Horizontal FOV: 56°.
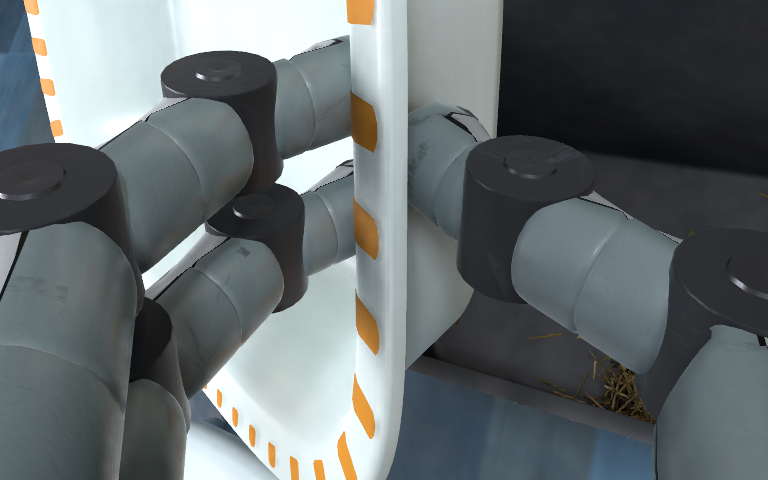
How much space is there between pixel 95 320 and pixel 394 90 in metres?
0.051

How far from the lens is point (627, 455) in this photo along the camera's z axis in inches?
26.51

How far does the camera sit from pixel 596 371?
703mm

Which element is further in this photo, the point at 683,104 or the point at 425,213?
the point at 683,104

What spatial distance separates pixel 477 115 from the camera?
0.471 feet

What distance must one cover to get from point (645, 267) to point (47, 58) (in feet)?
0.978

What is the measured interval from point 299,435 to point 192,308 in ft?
0.257

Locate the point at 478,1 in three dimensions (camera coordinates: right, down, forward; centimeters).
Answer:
(1.7, -4.4, 13.4)

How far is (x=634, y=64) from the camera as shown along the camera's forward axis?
0.588 m

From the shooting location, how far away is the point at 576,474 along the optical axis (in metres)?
0.686

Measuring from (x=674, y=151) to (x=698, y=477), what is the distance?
2.298 ft

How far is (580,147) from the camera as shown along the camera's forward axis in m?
0.769

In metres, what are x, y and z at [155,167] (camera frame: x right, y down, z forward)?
(-0.027, -0.008, 0.084)

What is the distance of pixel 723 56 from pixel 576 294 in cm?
52.2

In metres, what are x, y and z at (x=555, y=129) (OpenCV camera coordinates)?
(0.177, -0.114, 0.748)

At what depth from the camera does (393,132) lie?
10.0 centimetres

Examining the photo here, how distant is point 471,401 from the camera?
74.5cm

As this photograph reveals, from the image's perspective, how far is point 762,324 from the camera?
76 mm

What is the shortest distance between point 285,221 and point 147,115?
2.7 centimetres

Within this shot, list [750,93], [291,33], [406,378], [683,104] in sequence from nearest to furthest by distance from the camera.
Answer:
[291,33] < [750,93] < [683,104] < [406,378]

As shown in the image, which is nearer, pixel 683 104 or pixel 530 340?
pixel 683 104

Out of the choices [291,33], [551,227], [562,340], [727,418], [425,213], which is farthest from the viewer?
[562,340]
